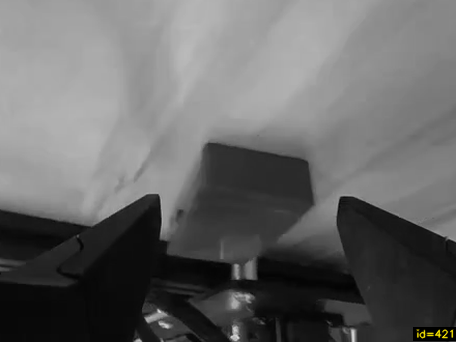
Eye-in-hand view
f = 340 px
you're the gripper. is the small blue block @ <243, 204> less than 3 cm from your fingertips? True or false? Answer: true
